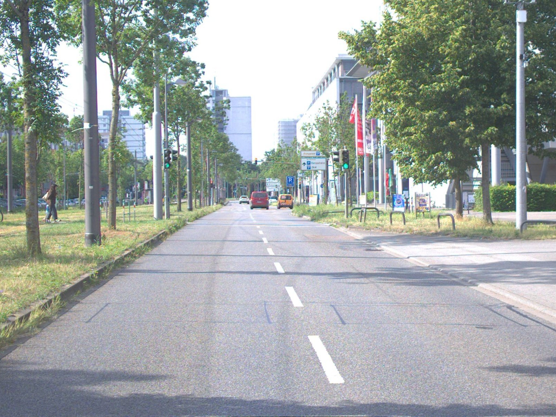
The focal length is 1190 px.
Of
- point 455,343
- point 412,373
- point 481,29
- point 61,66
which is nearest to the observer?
point 412,373

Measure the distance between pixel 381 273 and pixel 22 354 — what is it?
11.0 m

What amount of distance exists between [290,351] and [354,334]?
5.20 feet

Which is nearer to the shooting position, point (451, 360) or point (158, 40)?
point (451, 360)

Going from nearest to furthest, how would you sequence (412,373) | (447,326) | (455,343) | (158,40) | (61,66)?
1. (412,373)
2. (455,343)
3. (447,326)
4. (61,66)
5. (158,40)

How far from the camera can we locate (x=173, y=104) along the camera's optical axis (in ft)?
189

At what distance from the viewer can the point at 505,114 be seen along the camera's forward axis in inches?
1480

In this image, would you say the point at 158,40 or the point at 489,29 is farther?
the point at 489,29

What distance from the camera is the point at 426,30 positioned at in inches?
1511

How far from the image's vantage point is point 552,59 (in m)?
38.9

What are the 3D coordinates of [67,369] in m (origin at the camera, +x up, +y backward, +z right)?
(-1.33, -9.95, -1.76)

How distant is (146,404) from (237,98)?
66.1 meters

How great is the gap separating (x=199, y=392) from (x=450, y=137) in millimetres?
30968

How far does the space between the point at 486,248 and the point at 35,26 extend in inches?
500

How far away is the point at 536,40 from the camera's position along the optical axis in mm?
39703

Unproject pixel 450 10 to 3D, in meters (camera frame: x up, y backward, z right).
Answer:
(6.21, -37.54, 5.47)

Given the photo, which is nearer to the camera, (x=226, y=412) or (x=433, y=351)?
(x=226, y=412)

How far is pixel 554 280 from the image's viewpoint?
1921cm

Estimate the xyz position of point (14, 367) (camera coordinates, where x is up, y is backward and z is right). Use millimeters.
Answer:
(-1323, -10005, -2205)

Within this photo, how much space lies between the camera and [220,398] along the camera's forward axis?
8.66 metres

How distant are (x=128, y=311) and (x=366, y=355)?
4464 mm

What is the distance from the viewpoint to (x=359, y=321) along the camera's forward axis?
44.7 feet

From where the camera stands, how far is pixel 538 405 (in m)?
8.47
